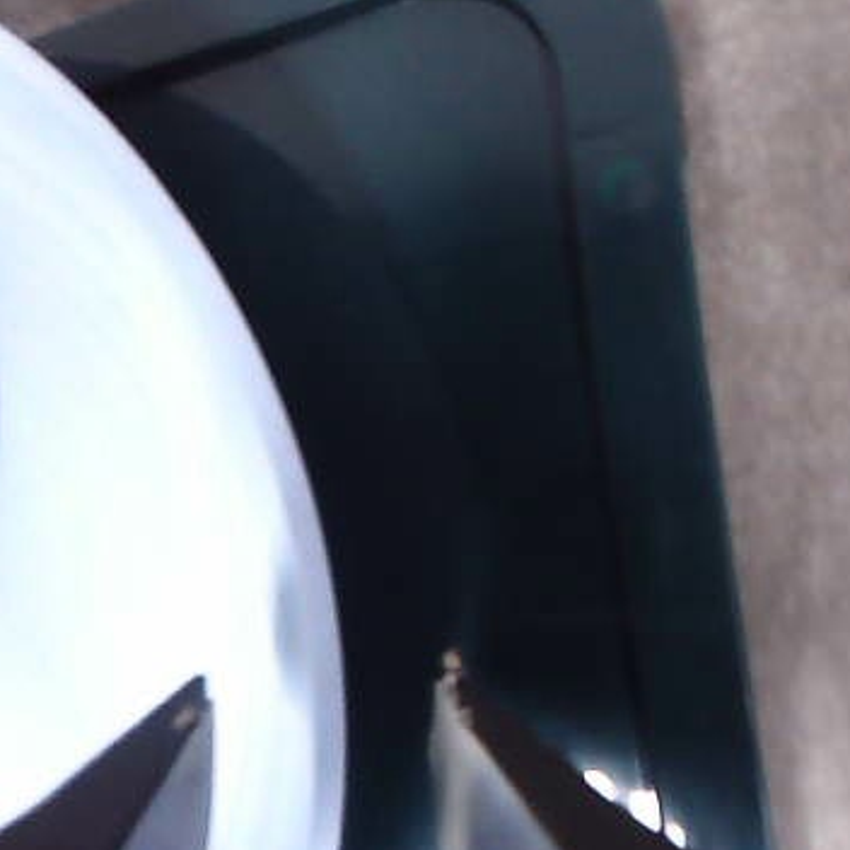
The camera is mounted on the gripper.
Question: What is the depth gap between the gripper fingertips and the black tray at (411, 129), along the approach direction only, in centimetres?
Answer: 4.0 cm

